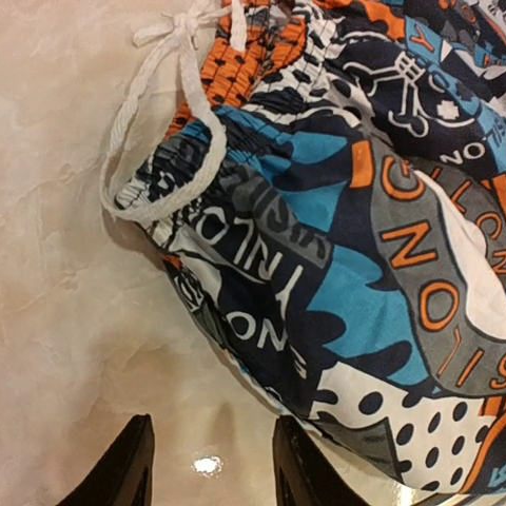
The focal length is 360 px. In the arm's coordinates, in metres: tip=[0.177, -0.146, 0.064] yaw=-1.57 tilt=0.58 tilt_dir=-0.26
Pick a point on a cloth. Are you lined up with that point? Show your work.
Cloth: at (361, 253)
Spot straight below the gripper: (190, 382)
Offset right in the image ≈ 0.049 m
Offset up in the image ≈ 0.053 m
Image right, in the arm's axes = (cos(yaw), sin(yaw)) = (cos(-1.57), sin(-1.57)) = (0.001, -1.000)
Image up, in the arm's axes = (-sin(yaw), cos(yaw)) = (1.000, 0.001)
Move = offset right × image right + offset up × image up = 0.049 × (0.001, -1.000) + 0.053 × (1.000, 0.001) = (0.053, -0.049) m
Goal = tip + move = (0.177, -0.146) + (0.053, -0.049) = (0.230, -0.195) m
Distance to move = √(0.053² + (-0.049)²) = 0.072 m
Lined up (within 0.02 m)? 0.072 ≥ 0.02, so no
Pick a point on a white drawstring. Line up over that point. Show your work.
White drawstring: at (176, 34)
Spot straight below the gripper: (190, 382)
Offset right in the image ≈ -0.011 m
Offset up in the image ≈ 0.180 m
Image right, in the arm's axes = (cos(yaw), sin(yaw)) = (cos(-1.57), sin(-1.57)) = (0.001, -1.000)
Image up, in the arm's axes = (-sin(yaw), cos(yaw)) = (1.000, 0.001)
Move = offset right × image right + offset up × image up = -0.011 × (0.001, -1.000) + 0.180 × (1.000, 0.001) = (0.180, 0.011) m
Goal = tip + move = (0.177, -0.146) + (0.180, 0.011) = (0.357, -0.135) m
Distance to move = √(0.180² + 0.011²) = 0.180 m
Already lined up (within 0.02 m)? 0.180 ≥ 0.02, so no
